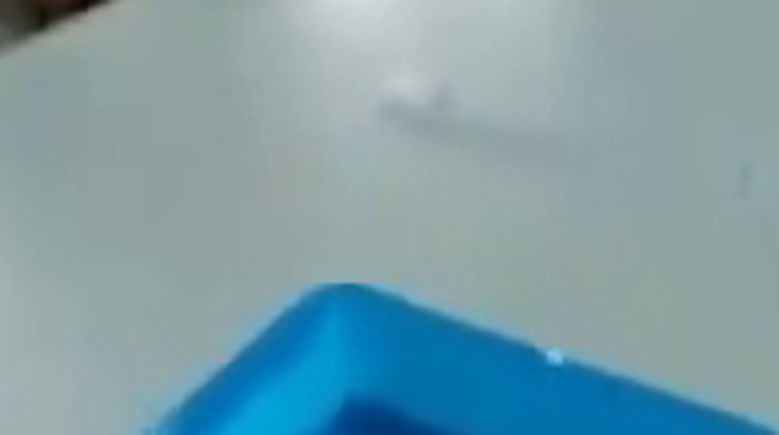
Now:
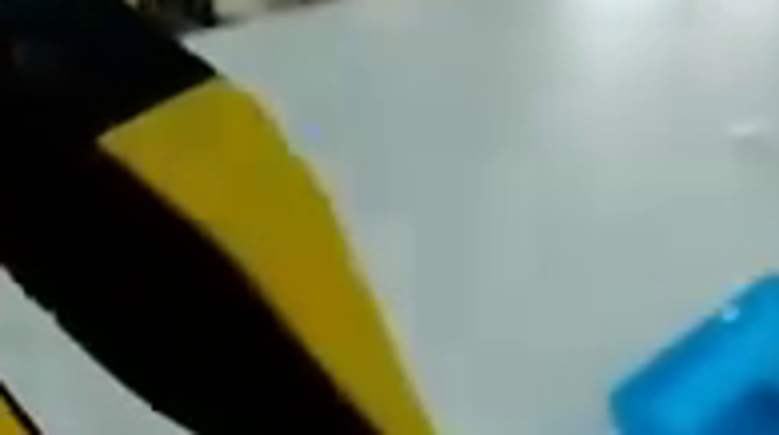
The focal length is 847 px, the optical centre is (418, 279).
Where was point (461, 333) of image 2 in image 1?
[40, 412]
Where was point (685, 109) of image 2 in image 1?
[323, 92]
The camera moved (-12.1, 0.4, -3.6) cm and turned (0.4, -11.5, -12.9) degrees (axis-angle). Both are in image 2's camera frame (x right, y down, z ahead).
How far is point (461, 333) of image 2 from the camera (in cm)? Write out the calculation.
Match in image 1: (40, 412)
Lens distortion: too large to triangulate
Estimated depth ≈ 39.5 cm
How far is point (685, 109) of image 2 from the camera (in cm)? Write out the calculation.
Match in image 1: (323, 92)
Lens distortion: too large to triangulate
Estimated depth ≈ 60.2 cm
